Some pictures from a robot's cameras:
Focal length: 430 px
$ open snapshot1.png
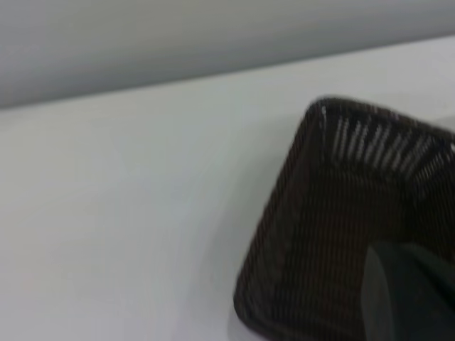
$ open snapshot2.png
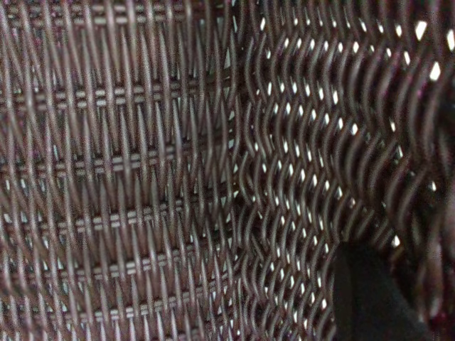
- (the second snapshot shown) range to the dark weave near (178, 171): 19 centimetres
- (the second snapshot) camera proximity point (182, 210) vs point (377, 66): point (377, 66)
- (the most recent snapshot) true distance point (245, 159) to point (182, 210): 4 centimetres
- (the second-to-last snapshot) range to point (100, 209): 57 centimetres
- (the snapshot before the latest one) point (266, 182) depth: 59 centimetres
